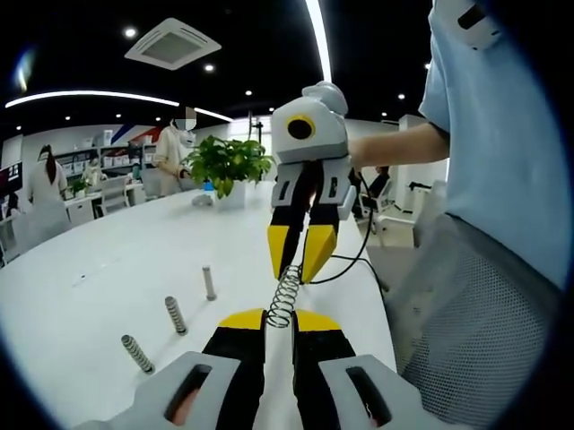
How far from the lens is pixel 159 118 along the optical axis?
440.4 centimetres

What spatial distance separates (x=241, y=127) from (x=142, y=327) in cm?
593.2

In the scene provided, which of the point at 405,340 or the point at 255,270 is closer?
the point at 405,340

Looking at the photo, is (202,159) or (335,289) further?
(202,159)

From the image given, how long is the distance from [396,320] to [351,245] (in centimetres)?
25.6

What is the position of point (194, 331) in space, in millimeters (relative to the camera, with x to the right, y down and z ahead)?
(-113, 140, 195)

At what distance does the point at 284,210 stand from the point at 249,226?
17.19 inches

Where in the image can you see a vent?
(172, 43)

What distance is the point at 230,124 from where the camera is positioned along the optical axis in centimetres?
521.3

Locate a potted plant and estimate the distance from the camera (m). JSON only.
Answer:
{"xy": [224, 161], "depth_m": 0.696}

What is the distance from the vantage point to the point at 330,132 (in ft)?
0.525

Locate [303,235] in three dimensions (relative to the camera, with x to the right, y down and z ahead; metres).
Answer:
(0.060, 0.035, 0.532)

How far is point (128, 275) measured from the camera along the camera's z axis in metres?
0.284

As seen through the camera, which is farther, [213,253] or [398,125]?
[398,125]

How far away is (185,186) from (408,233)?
9.921 feet

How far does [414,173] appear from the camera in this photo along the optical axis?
3.493m

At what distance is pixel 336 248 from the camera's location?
44.8cm

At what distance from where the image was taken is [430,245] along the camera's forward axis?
21.2 cm

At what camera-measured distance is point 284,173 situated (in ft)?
0.662
